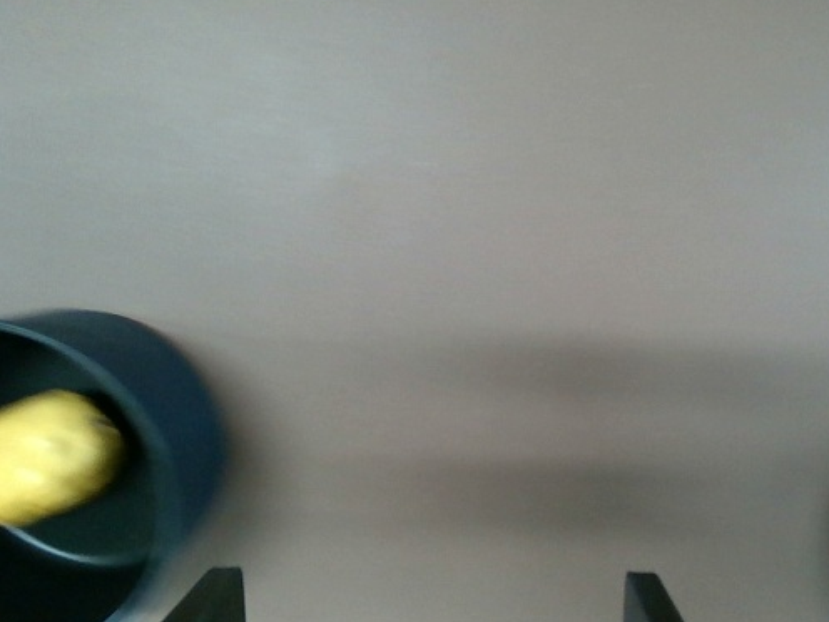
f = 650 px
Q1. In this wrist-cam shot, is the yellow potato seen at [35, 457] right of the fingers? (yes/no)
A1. no

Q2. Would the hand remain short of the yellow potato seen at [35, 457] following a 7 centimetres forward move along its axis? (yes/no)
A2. yes

